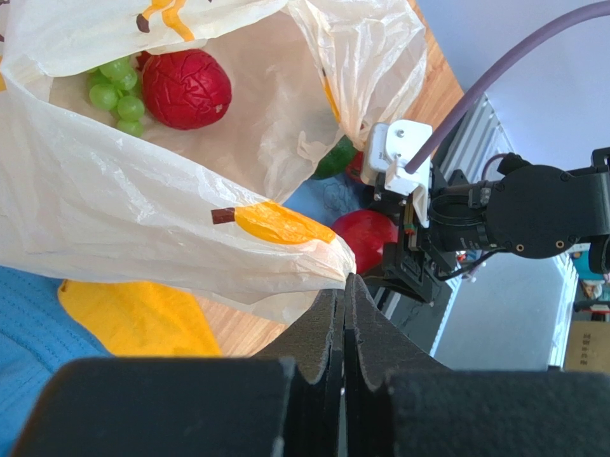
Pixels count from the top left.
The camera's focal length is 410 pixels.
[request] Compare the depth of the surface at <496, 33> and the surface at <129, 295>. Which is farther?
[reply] The surface at <496, 33>
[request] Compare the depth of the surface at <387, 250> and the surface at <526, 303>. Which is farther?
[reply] The surface at <526, 303>
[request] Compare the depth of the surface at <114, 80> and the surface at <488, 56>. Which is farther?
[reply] The surface at <488, 56>
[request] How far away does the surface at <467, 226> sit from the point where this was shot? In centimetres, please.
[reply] About 32.0 cm
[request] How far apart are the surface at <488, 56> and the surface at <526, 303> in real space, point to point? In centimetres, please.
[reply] About 48.3 cm
